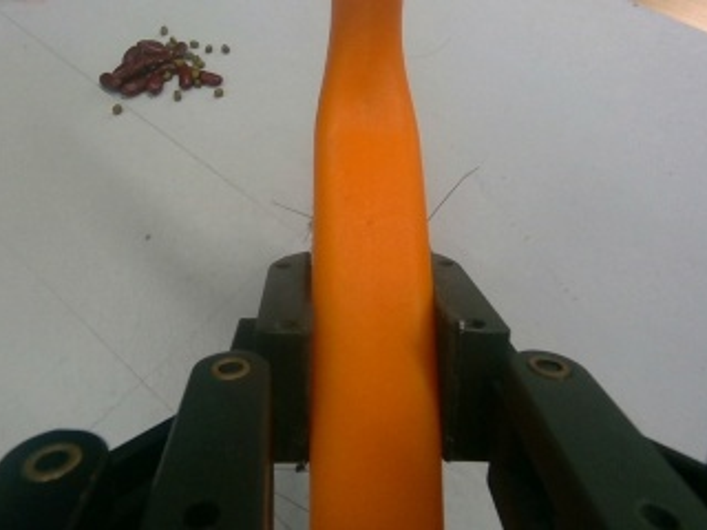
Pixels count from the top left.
(1) Along the viewing direction, how far away is the spot at 164,149? Report lengths in millimeters. A rough figure will do.
Solution: 239 mm
(2) What's the depth to the spot at 104,168? Report lengths in millimeters. A rough figure will do.
Solution: 229 mm
(3) Where along the depth axis is the spot at 555,47, counting from the camera? Report lengths in millimeters. A rough figure will do.
Solution: 313 mm
